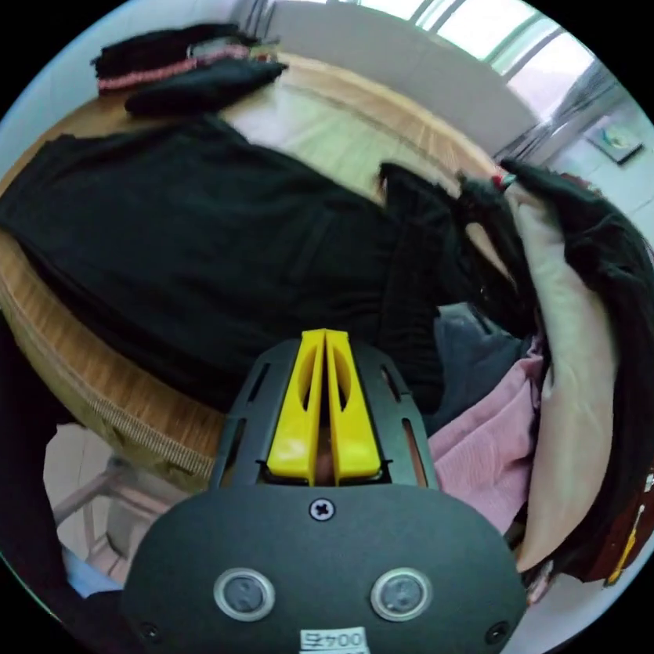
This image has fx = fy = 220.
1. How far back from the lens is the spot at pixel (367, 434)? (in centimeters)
approximately 6.5 centimeters
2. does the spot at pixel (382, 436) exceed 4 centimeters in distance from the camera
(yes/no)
yes
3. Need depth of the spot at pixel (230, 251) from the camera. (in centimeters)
approximately 19.4 centimeters
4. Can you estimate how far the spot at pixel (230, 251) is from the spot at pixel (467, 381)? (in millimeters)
approximately 282 millimeters
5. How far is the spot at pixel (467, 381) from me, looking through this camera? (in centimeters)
approximately 21.1 centimeters
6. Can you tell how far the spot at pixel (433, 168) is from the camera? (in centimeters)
approximately 47.2 centimeters
